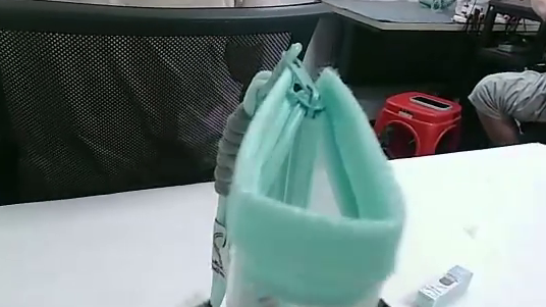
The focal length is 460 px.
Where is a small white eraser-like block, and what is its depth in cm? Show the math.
Position in the image: (443, 288)
Edges: (436, 281), (451, 301)
Span in the image = √((451 − 436)² + (301 − 281)²) = 25 px
Physical span ≈ 1.7 cm
Depth = focal length × physical span / span in the image = 460 × 1.7 / 25 = 31.3 cm
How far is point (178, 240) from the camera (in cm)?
33.0
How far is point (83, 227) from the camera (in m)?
0.331
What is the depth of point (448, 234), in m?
0.369
